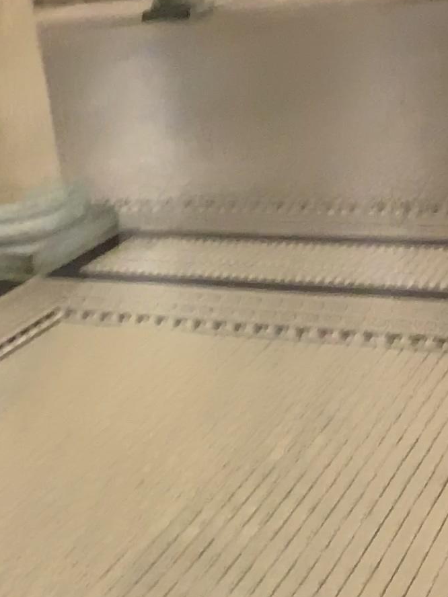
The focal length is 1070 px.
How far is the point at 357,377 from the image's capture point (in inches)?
132

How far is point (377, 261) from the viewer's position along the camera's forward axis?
4.32 metres

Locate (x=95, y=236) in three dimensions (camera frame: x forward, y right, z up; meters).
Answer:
(4.77, -0.57, 0.27)

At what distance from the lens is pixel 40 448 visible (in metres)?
3.07

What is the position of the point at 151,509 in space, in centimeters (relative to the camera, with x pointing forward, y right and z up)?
(267, -18, -53)

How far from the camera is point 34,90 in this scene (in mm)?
4819

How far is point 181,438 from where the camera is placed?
303cm

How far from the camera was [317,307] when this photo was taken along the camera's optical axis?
380cm

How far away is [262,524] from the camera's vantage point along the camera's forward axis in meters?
2.57

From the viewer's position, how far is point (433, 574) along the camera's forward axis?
2310mm

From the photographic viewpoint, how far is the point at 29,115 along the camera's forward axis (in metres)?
4.83
